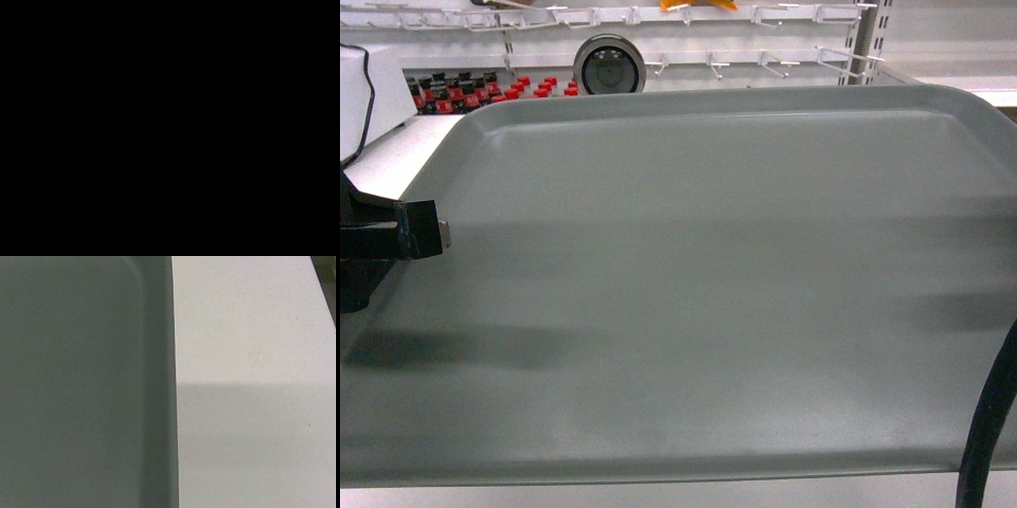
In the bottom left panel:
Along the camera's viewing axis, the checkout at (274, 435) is 24.9 centimetres out.
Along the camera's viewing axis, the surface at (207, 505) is 22.0 centimetres out.
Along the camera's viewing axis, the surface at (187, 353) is 28.9 centimetres out.
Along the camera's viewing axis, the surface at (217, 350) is 29.2 centimetres out.
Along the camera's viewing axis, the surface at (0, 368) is 12.8 centimetres out.
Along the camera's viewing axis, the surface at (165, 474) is 9.6 centimetres out.
